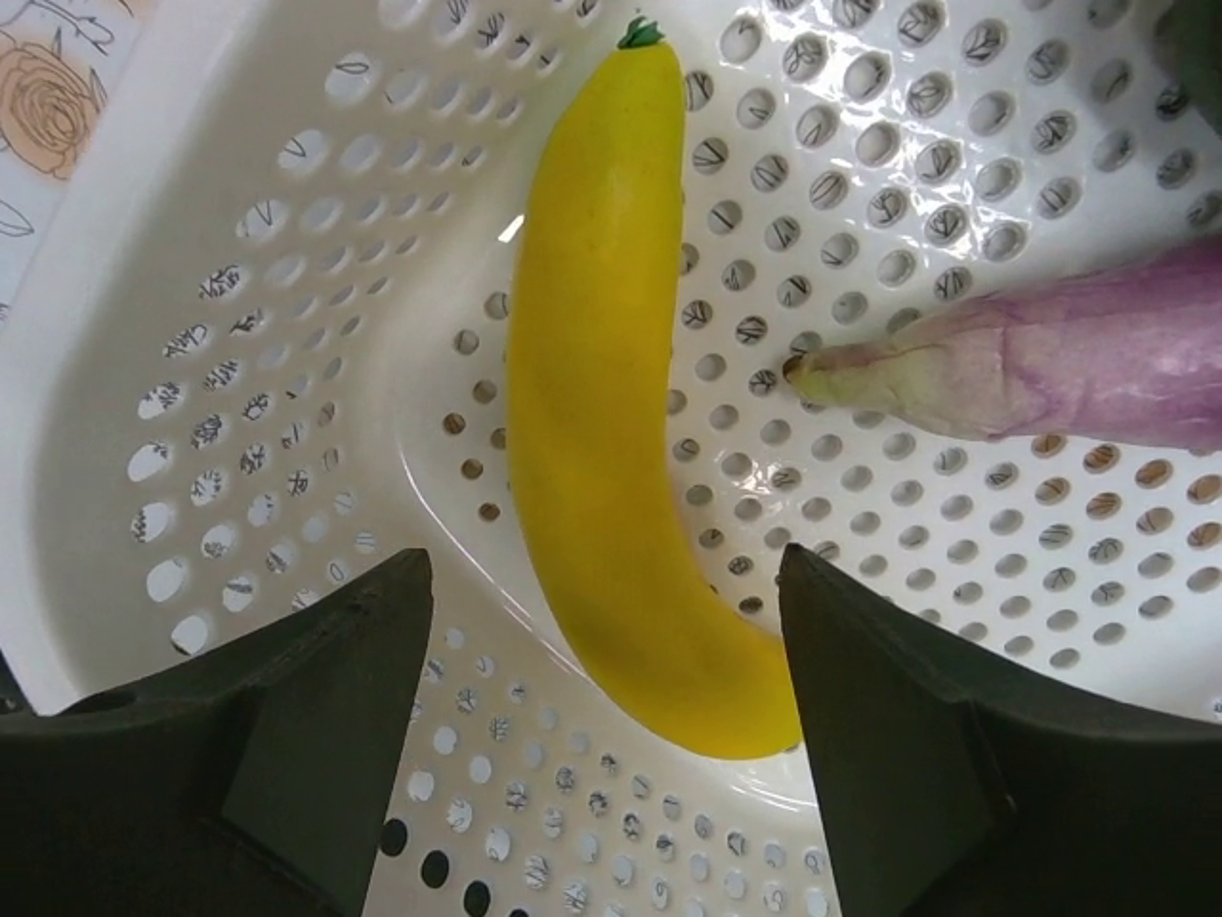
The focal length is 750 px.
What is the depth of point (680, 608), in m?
0.158
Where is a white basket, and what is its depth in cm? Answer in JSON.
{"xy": [264, 291], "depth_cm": 11.6}
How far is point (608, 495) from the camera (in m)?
0.144
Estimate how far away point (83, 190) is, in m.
0.081
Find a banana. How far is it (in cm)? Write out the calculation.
Location: (690, 669)
Opposite edges: (565, 111), (680, 746)
Size in the image = sqrt((680 - 565)^2 + (746 - 111)^2) = 645 px
Physical size ≈ 13.5 cm
Depth = focal length * physical size / size in the image = 750 * 13.5 / 645 = 15.7 cm
